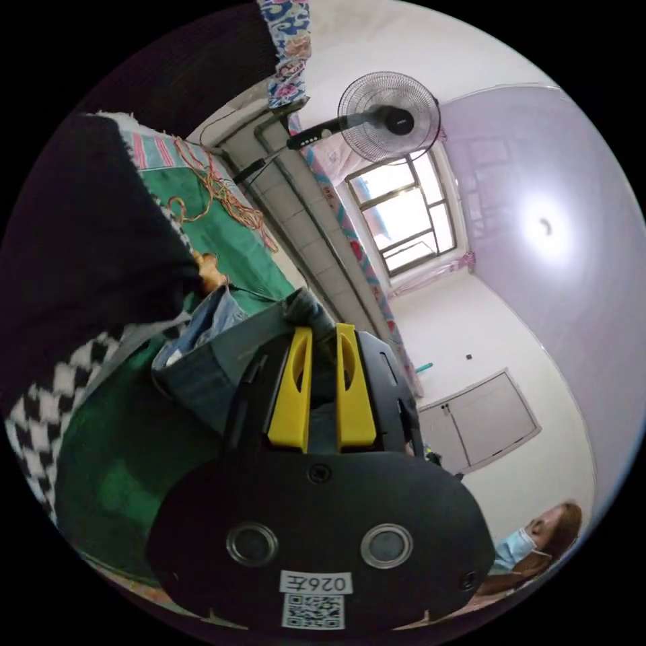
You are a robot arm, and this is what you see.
The point at (352,204) lies at roughly 3.09 meters from the camera.
A straight line from the point at (414,184) to the point at (352,204) would be 1.36 meters long.
In this image, the depth of the point at (308,266) is roughly 1.55 meters.
The Euclidean distance from the point at (445,414) to the point at (468,404) measures 0.43 meters.
Comparing how far the point at (246,239) and the point at (397,342) are from the camera, the nearer is the point at (246,239).
